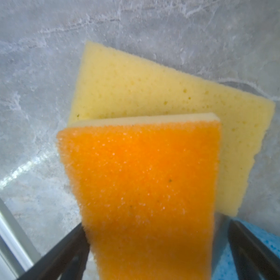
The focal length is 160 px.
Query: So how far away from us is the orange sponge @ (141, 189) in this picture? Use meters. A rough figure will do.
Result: 0.07 m
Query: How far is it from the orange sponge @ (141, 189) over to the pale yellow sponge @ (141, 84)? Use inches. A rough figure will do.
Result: 2 in
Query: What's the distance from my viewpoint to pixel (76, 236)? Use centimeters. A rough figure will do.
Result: 9 cm
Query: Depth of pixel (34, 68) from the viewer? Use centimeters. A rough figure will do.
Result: 12 cm
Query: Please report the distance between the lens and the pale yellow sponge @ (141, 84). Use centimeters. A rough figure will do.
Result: 10 cm
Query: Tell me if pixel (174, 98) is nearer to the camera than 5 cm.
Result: no
